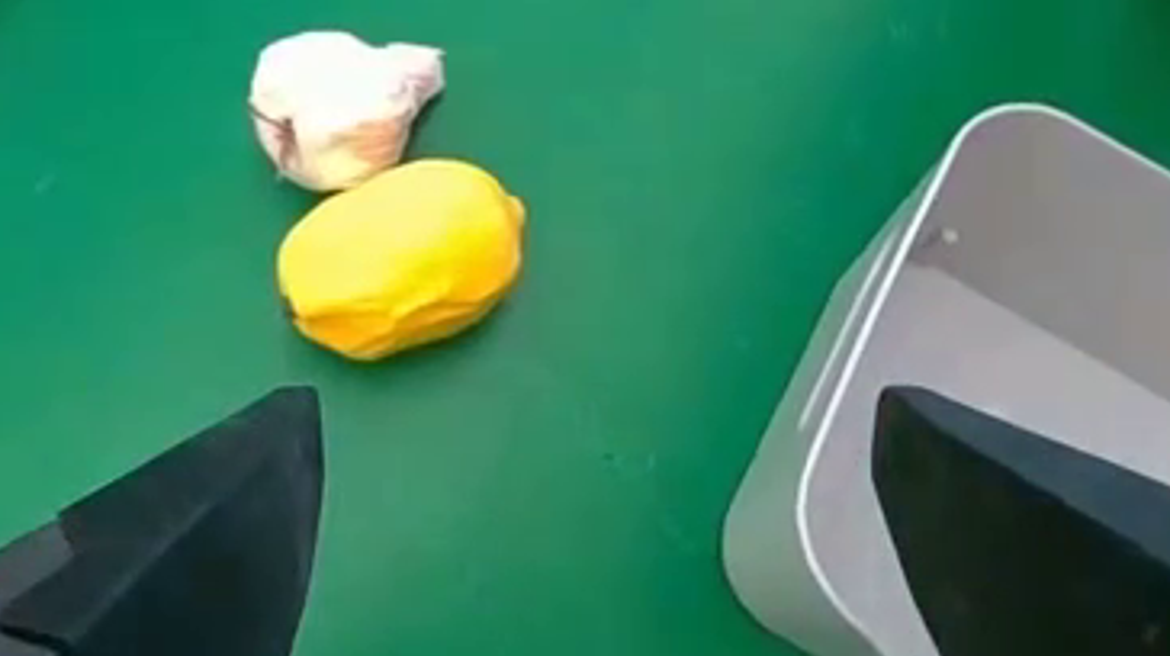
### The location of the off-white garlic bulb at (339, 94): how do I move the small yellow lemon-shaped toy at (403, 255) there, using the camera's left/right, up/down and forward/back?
left by 0.019 m / up by 0.044 m / forward by 0.016 m

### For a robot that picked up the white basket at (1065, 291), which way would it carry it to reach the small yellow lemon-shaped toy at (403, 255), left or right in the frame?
left

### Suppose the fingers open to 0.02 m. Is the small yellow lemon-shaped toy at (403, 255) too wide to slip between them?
yes

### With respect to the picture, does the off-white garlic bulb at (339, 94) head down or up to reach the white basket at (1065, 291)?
down

